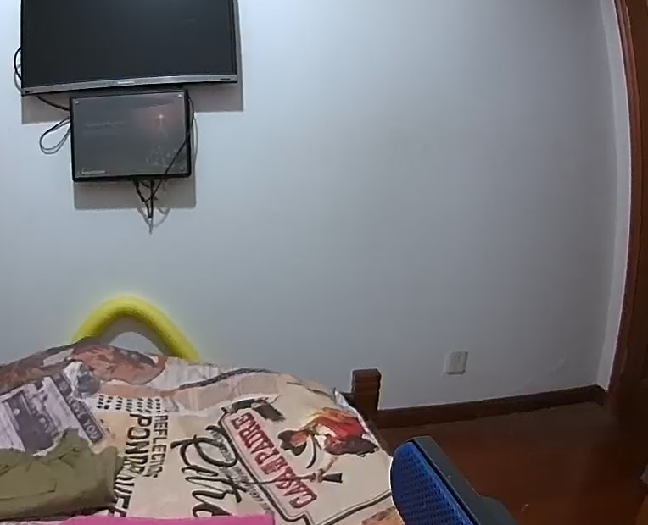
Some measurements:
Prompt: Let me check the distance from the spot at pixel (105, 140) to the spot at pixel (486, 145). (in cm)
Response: 139.5

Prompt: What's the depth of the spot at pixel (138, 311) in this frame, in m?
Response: 1.699

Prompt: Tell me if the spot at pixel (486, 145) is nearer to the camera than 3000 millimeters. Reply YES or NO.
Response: YES

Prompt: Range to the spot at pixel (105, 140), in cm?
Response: 155.2

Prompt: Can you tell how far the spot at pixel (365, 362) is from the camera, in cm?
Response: 196.1

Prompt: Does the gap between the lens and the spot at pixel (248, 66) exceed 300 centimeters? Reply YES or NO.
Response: NO

